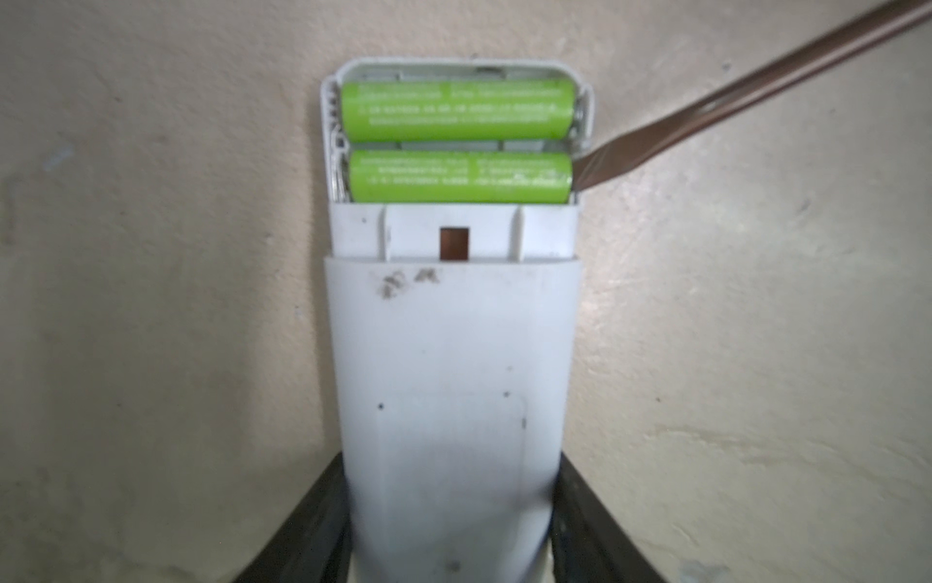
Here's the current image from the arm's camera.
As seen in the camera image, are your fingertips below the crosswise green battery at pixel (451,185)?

Yes.

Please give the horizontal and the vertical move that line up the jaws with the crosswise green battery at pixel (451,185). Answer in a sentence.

It needs 1 millimetre right and 76 millimetres up.

